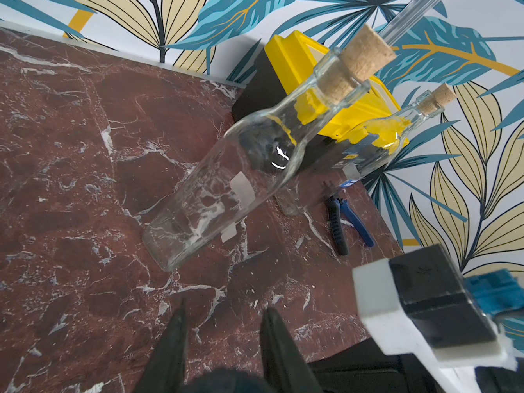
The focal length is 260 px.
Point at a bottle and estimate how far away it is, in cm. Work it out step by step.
Location: (252, 161)
Edge pixels: (241, 120), (292, 175)
Size in the image = sqrt((292 - 241)^2 + (175 - 120)^2) = 75 px
Actual size: about 5.0 cm
Depth = focal length * actual size / size in the image = 260 * 5.0 / 75 = 17.3 cm
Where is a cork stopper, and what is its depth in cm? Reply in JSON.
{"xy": [442, 96], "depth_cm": 30.6}
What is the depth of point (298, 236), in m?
0.457
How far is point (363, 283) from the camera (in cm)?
13.8
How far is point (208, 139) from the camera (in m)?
0.454
